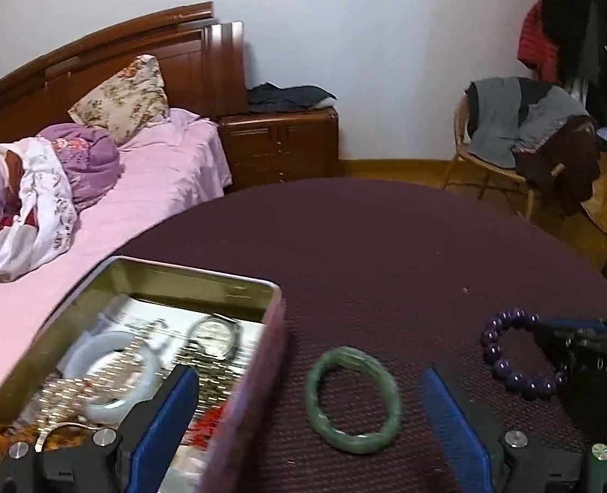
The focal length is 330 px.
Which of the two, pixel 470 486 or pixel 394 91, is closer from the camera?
pixel 470 486

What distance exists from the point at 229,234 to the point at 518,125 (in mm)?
1419

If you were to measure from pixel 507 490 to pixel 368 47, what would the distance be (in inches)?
76.40

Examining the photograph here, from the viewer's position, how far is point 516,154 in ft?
3.670

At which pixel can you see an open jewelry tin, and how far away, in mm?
(175, 279), 233 mm

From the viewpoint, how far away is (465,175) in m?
1.577

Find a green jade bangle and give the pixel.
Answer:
(353, 400)

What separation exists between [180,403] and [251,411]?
0.279 ft

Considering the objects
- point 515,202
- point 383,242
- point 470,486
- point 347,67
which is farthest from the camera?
point 347,67

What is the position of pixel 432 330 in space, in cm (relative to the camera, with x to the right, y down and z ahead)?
(9.6, 6.1, 22.9)

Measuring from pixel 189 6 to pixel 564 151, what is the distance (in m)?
1.750

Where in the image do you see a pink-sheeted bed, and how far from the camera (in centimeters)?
(132, 208), 75.9 centimeters

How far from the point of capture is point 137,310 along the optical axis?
246mm

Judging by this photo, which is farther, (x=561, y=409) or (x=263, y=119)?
(x=263, y=119)

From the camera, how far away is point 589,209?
4.940 ft

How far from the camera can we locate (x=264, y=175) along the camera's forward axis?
153.4 centimetres

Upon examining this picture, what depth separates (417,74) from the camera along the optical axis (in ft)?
5.484

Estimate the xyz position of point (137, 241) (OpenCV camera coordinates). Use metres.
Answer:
(-0.184, -0.008, 0.340)

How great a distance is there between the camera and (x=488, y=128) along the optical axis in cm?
123.2

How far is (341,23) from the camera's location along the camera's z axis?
149.1 cm
